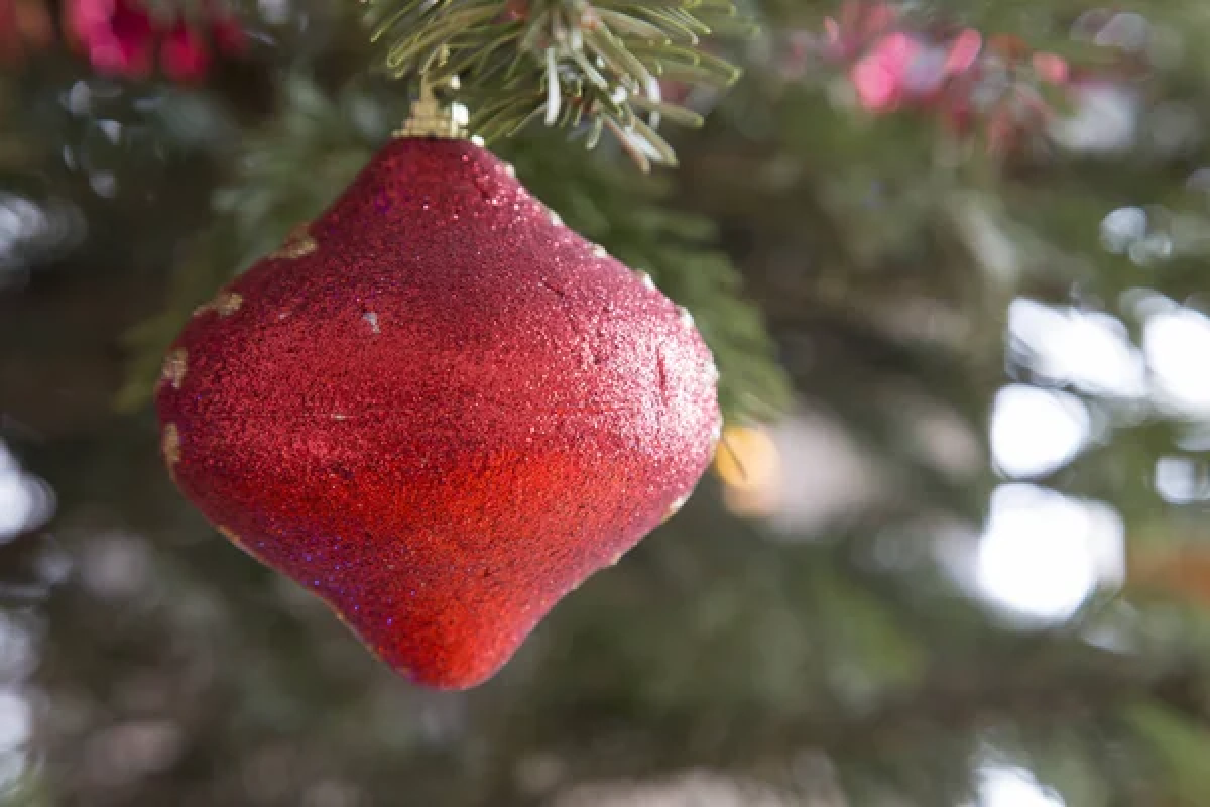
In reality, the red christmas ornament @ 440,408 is 0.076 meters wide.
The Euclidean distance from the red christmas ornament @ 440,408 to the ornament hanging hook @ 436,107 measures 0.049 meters.
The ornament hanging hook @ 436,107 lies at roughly 0.237 meters from the camera.
